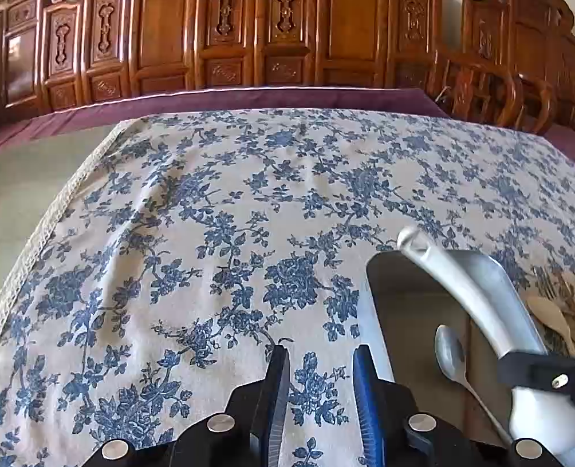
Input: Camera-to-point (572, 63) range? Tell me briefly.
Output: Measured from the camera, point (572, 63) is 1117mm away.
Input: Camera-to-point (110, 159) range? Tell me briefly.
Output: Measured from the camera, point (110, 159) is 505mm away.
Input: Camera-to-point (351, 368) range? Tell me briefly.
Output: Measured from the camera, point (351, 368) is 244mm away.
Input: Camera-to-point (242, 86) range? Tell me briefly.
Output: Measured from the camera, point (242, 86) is 1214mm away.
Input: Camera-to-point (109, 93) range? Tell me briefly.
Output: Measured from the camera, point (109, 93) is 1209mm away.
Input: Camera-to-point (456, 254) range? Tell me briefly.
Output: Measured from the camera, point (456, 254) is 267mm away.
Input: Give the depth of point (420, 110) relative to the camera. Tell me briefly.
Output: From where the picture was taken, point (420, 110) is about 1048mm away.
